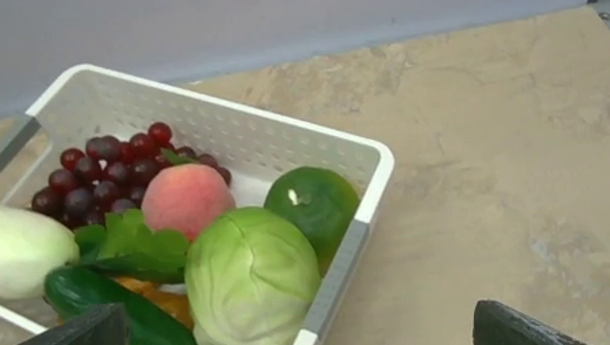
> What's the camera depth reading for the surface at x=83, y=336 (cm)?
11.7 centimetres
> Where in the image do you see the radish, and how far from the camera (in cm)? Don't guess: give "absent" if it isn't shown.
absent
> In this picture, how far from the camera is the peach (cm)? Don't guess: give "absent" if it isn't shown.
42.5 centimetres
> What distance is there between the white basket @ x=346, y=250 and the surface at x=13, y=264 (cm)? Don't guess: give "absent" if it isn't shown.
20.9 centimetres
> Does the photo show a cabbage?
yep
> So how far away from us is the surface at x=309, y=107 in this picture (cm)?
56.1 centimetres
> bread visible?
nope
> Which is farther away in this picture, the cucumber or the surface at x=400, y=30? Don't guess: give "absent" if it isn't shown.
the surface at x=400, y=30
